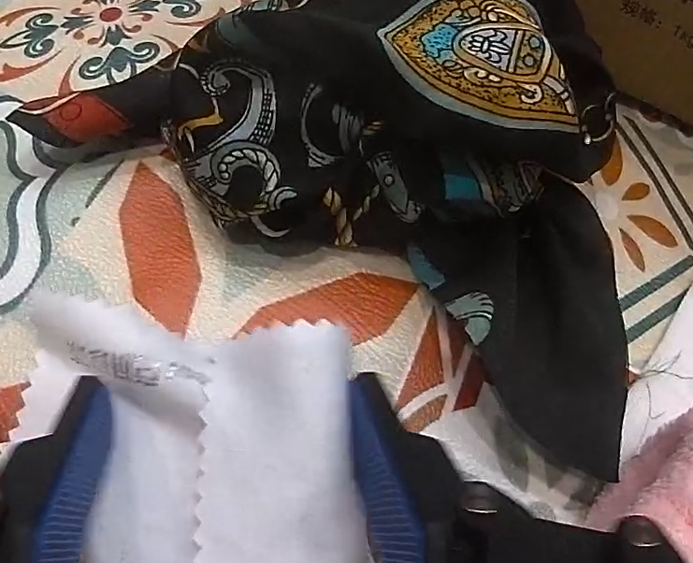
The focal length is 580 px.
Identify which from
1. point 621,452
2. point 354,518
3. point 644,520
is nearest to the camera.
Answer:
point 644,520

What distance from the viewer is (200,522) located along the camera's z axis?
0.343ft

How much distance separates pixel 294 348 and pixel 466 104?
0.061 metres

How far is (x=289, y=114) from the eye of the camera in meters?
0.121

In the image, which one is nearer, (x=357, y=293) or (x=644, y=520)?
(x=644, y=520)

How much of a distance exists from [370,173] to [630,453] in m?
0.098

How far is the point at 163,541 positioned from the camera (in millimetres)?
104

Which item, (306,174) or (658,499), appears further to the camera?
(306,174)

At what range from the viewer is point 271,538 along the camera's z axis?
0.102 meters

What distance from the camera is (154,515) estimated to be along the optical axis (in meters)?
0.107

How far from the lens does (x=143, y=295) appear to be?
0.133 meters

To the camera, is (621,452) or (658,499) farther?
(621,452)

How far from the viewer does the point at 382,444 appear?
9.9cm

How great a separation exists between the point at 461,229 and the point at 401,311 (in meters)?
0.025

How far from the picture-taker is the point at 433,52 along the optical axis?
4.19 inches

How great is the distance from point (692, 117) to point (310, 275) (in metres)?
0.161

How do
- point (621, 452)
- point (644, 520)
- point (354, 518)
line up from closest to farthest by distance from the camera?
1. point (644, 520)
2. point (354, 518)
3. point (621, 452)

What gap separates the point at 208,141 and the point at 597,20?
0.136 metres

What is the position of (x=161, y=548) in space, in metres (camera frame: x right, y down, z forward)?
(-0.035, 0.055, 0.103)

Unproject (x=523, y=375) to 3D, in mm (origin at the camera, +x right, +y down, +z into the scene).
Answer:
(41, 21, 126)

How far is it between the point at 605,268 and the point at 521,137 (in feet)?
0.189

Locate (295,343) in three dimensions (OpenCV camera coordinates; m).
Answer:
(-0.011, 0.013, 0.122)

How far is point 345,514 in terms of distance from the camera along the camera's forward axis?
106mm
